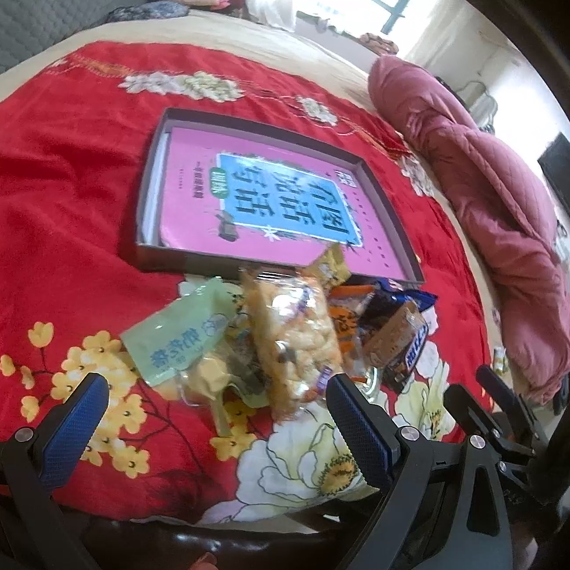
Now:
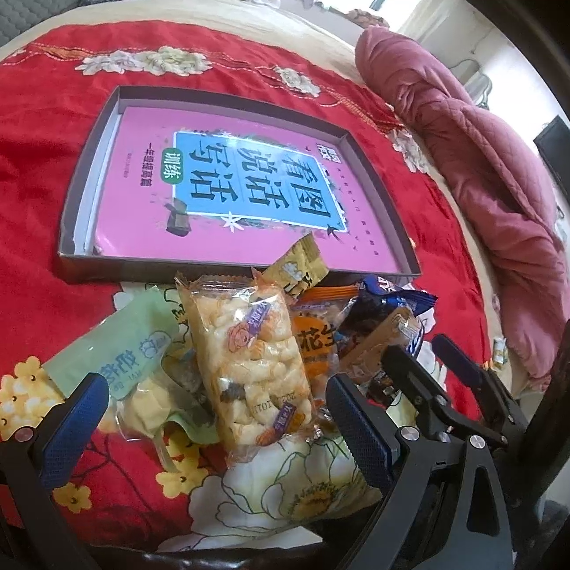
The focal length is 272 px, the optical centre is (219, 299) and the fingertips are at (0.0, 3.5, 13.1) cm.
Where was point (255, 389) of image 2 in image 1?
[303, 353]
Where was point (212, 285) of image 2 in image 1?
[266, 275]
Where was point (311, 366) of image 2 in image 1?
[340, 345]
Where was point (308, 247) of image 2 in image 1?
[336, 253]
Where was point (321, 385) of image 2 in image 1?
[347, 362]
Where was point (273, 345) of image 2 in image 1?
[315, 322]
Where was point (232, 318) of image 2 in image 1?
[285, 298]
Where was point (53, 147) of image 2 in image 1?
[114, 155]
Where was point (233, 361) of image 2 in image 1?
[287, 330]
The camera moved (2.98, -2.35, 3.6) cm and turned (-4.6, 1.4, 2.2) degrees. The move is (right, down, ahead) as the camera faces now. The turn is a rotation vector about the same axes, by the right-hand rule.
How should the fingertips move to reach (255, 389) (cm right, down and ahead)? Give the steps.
Match in image 1: (303, 353)
Lens distortion: small
Corrected for the turn = (303, 353) rotated by (4.6, -1.4, -2.2) degrees = (296, 327)
Parallax in y = 327 − 389 = -62 px
Pixels from centre = 327 − 299 = 28 px
Depth = (focal length × move down − pixels from centre × move ahead) / parallax = (272 × (-2.35) − 28 × 3.6) / (-62) = (-639.2 − 100.8) / (-62) = -740 / (-62) = 11.9 cm
Right of the camera ≈ 1.6 cm
Down from the camera ≈ 4.1 cm
Offset = (right, down, depth) − fingertips = (1.6, 4.1, 11.9) − (0.0, 3.5, 13.1) = (1.6, 0.6, -1.2) cm
Between the fingers? yes
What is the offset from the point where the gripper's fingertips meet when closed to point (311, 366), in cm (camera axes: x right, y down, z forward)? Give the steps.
Match in image 1: (340, 345)
Lens distortion: small
Corrected for the turn = (340, 345) rotated by (4.6, -1.4, -2.2) degrees = (332, 318)
Parallax in y = 318 − 366 = -48 px
Pixels from centre = 318 − 299 = 19 px
Depth = (focal length × move down − pixels from centre × move ahead) / parallax = (272 × (-2.35) − 19 × 3.6) / (-48) = (-639.2 − 68.4) / (-48) = -707.6 / (-48) = 14.7 cm
Right of the camera ≈ 5.3 cm
Down from the camera ≈ 3.9 cm
Offset = (right, down, depth) − fingertips = (5.3, 3.9, 14.7) − (0.0, 3.5, 13.1) = (5.3, 0.4, 1.6) cm
Between the fingers? no
